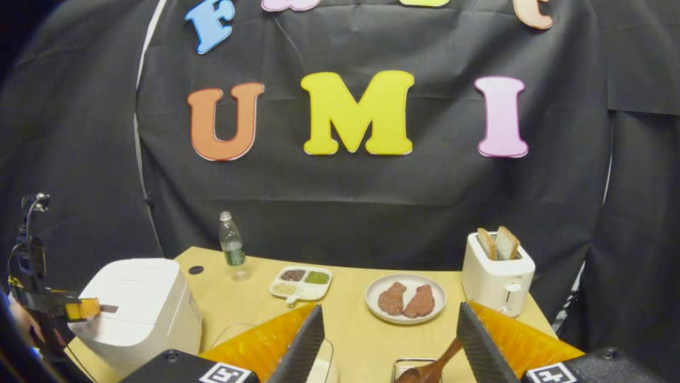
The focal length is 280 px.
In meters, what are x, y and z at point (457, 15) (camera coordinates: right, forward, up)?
(0.363, 0.700, 0.695)

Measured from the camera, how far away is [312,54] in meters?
0.812

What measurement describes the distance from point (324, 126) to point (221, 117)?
375 millimetres

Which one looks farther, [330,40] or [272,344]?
[330,40]

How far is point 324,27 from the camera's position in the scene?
785mm

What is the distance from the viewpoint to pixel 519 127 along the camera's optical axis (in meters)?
0.734

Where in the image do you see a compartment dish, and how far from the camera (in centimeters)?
(300, 282), 71.5 centimeters

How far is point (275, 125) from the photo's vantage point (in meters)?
0.880

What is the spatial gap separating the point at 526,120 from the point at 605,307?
0.828 m

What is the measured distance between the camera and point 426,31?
736 millimetres

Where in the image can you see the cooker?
(134,307)

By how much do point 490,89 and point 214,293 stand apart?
42.30 inches

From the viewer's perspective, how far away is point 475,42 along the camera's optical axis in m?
0.705

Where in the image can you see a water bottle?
[230,239]

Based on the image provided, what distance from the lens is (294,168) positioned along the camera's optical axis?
2.966ft

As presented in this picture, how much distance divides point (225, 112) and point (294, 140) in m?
0.285

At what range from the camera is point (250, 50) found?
0.824 m

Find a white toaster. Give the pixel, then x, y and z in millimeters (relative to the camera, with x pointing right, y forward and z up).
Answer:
[497, 277], at (309, 463, -197)

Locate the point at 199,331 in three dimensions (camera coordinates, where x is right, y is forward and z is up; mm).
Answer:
(-306, 451, -316)

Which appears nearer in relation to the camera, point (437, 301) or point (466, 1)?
point (437, 301)

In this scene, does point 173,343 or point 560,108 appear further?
point 560,108
